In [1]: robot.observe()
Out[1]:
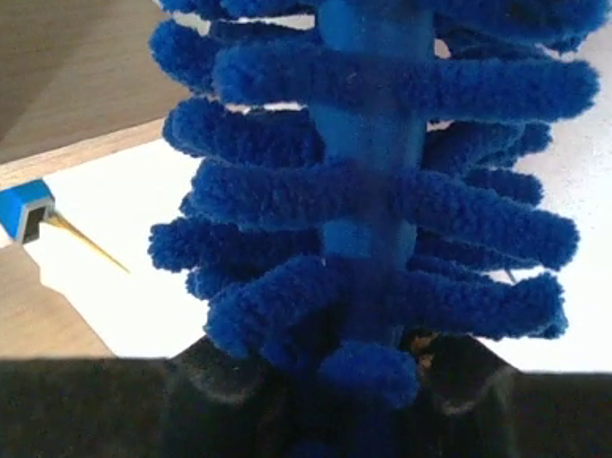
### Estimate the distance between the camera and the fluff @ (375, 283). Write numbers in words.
Eight centimetres

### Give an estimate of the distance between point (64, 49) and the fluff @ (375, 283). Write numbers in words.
Nineteen centimetres

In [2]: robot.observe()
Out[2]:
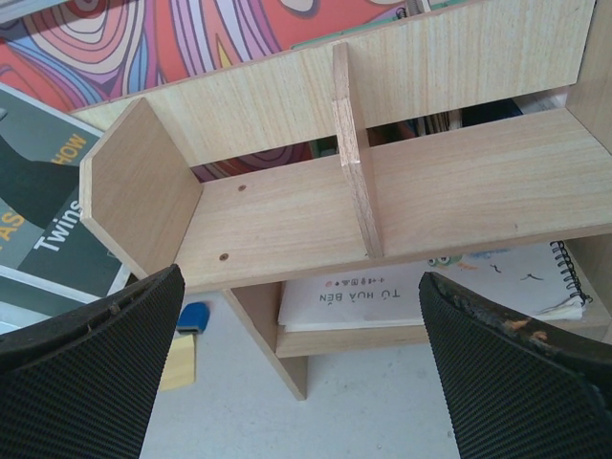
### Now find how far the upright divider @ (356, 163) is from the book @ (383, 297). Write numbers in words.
Twenty centimetres

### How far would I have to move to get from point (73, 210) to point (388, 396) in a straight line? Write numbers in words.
Thirty-nine centimetres

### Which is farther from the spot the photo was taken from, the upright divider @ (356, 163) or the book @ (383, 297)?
The book

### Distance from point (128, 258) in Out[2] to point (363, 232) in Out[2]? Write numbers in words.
Eighteen centimetres

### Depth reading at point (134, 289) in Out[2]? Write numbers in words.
Twelve centimetres

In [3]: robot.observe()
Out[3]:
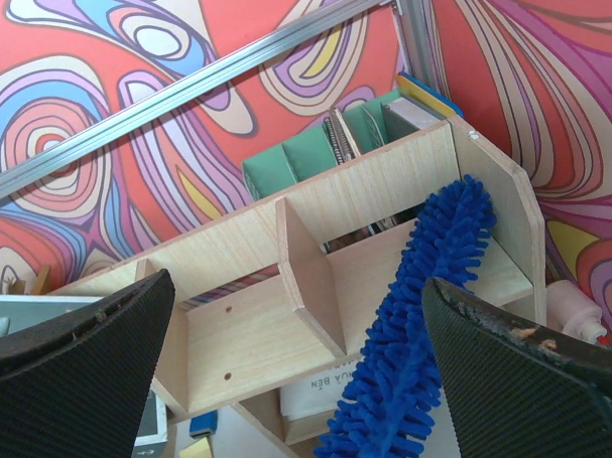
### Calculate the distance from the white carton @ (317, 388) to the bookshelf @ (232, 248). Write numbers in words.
Twenty-one centimetres

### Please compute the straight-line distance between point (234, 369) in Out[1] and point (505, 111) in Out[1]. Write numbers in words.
Five centimetres

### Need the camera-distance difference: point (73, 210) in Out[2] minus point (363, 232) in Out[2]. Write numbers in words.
Four centimetres

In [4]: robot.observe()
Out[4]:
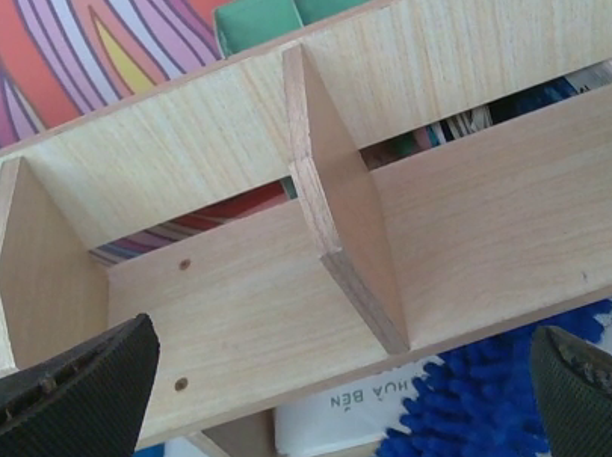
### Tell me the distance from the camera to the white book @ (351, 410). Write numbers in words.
Forty-two centimetres

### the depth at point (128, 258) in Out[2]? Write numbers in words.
Twenty-nine centimetres

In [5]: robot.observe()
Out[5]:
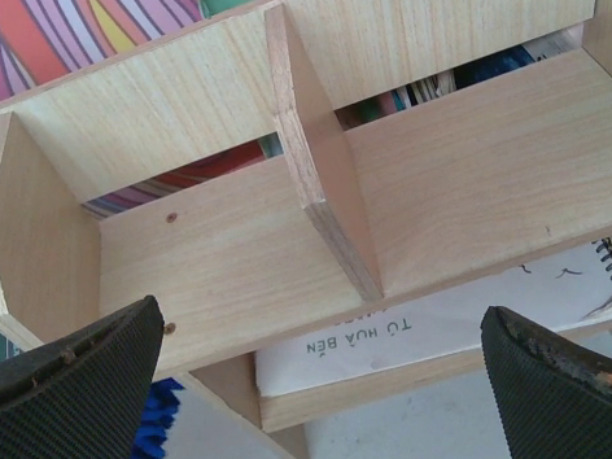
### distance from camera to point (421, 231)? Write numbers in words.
Thirty centimetres

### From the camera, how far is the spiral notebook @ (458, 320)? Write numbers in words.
Thirty-eight centimetres

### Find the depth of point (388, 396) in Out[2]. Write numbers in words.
Forty-five centimetres

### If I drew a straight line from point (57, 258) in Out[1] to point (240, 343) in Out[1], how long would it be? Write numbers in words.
Thirty-seven centimetres

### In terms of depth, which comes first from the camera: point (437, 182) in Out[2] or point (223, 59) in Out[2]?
Point (437, 182) in Out[2]

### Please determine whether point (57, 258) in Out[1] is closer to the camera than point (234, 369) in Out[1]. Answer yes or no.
No

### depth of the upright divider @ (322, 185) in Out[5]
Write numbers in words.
Twenty-two centimetres

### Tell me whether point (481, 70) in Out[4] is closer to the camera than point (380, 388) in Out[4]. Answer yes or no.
Yes

